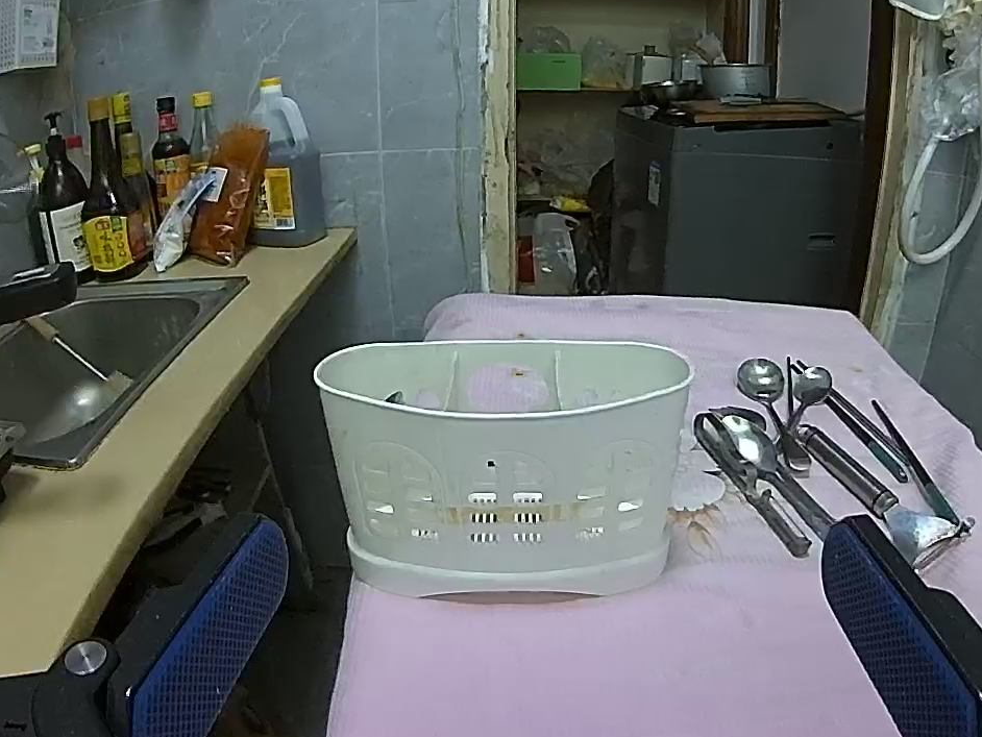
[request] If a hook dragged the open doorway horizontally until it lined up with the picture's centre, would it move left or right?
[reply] Left
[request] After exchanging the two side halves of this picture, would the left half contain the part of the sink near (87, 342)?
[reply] No
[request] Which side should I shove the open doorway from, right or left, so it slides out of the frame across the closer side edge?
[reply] Left
